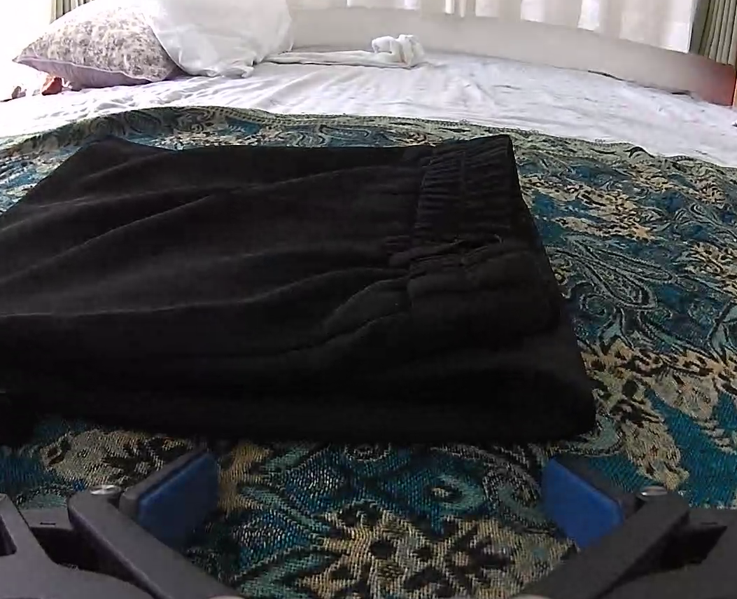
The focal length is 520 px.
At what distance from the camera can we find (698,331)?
0.218m

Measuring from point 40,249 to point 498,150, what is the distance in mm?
248

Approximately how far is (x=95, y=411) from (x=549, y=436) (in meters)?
0.154

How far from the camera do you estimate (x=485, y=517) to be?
0.442 ft

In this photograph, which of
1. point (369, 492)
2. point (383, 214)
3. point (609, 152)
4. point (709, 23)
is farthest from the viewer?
point (709, 23)

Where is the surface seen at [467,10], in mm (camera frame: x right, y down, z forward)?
(303, -905, 1436)

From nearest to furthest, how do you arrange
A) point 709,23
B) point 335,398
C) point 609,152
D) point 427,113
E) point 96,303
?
point 335,398
point 96,303
point 609,152
point 427,113
point 709,23

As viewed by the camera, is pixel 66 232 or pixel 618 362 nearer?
pixel 618 362

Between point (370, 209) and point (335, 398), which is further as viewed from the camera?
point (370, 209)

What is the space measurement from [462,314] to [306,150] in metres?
0.180

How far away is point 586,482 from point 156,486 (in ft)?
0.296

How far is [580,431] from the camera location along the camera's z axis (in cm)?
16.0

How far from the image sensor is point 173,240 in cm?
22.9

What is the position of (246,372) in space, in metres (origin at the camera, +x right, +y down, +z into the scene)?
(-0.039, 0.023, 0.164)

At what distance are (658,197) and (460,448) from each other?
363 millimetres

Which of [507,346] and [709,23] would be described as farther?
[709,23]

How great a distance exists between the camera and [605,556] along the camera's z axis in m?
0.063

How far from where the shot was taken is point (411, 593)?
113 mm

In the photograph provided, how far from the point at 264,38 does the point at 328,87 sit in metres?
0.514

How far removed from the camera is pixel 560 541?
12.7 cm

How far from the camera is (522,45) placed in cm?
147.8

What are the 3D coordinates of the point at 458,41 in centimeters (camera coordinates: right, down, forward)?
(28.0, -82.0, 150.0)

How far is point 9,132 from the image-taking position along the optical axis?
26.23 inches
